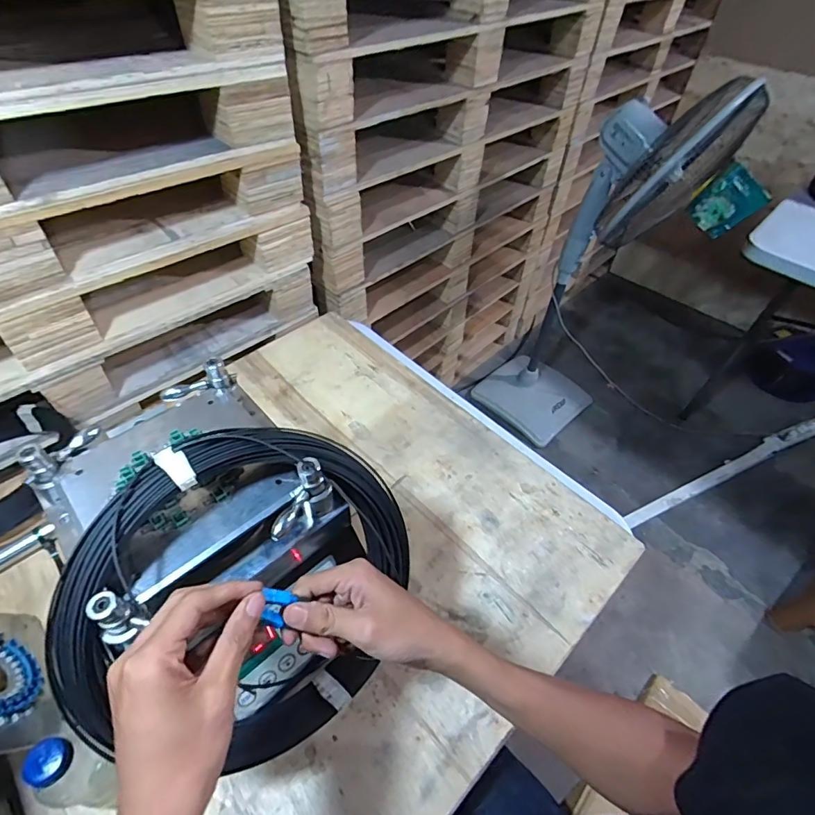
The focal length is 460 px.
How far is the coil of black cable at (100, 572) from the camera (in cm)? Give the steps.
Edges: (56, 583), (407, 583)
Real size ≈ 30.7 cm
Size in pixels = 407 − 56 = 351 px
Distance = focal length × real size / size in pixels = 460 × 30.7 / 351 = 40.2 cm
